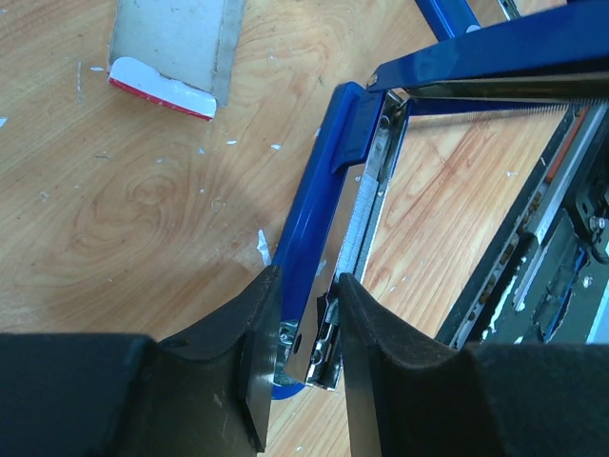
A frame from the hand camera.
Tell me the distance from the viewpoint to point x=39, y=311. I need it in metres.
Roughly 0.122 metres.
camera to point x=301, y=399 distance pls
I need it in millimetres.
Roughly 173 millimetres.
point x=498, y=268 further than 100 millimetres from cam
Yep.
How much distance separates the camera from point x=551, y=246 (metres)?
Roughly 0.303 metres.
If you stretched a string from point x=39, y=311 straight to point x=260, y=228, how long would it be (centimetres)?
Roughly 8.5 centimetres.
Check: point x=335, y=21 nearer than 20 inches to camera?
Yep.
